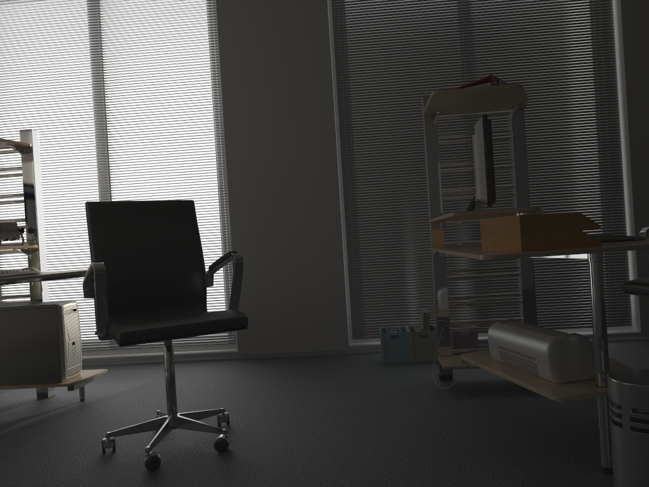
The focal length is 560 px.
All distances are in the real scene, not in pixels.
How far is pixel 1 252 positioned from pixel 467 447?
281 cm

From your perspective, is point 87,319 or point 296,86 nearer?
point 296,86

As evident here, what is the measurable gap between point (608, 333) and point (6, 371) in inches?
148

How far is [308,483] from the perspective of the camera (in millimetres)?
1878

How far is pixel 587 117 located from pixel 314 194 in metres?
1.99

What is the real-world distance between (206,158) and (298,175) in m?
0.76

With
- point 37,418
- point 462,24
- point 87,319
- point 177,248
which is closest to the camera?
point 177,248

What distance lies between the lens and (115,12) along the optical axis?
4.19 meters

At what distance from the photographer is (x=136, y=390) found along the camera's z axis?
3316 mm

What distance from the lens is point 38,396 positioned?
3.27 metres

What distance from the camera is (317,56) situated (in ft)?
13.1

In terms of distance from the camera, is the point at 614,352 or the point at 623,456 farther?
the point at 614,352

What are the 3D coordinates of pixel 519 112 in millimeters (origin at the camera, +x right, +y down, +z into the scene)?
(1060, -712, 3056)

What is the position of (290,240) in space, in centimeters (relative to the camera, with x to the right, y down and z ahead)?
(-24, -2, 402)

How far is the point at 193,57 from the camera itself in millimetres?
4153

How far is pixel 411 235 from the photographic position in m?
4.02

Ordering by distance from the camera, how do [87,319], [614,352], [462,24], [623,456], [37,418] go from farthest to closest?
1. [87,319]
2. [462,24]
3. [614,352]
4. [37,418]
5. [623,456]

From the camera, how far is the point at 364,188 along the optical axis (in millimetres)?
4044

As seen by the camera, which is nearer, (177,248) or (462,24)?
(177,248)

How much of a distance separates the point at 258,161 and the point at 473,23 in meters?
1.81

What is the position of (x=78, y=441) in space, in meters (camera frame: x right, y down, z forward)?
(-1.08, 0.86, 2.46)

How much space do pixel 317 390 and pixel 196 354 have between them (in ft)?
4.47

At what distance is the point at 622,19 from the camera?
151 inches
